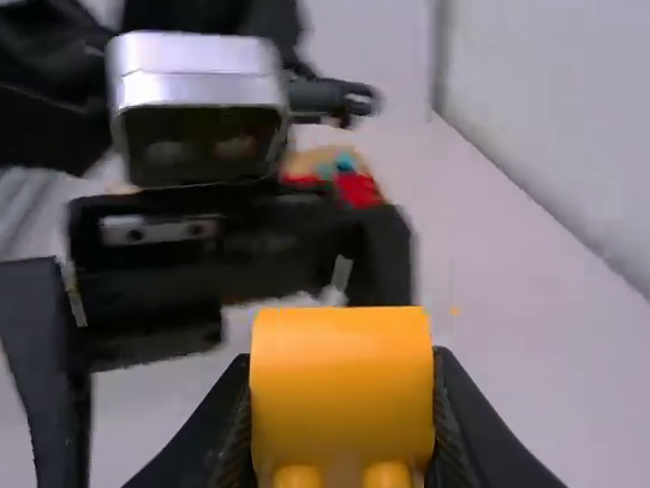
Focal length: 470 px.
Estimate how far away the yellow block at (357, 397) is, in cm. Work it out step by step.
Real span ≈ 2.9 cm
Edge pixels: (250, 397), (433, 397)
Span in pixels = 433 - 250 = 183 px
Distance = focal length × real span / span in pixels = 470 × 2.9 / 183 = 7.4 cm
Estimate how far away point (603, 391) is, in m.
0.379
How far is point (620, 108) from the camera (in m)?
0.487
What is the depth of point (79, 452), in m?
0.123
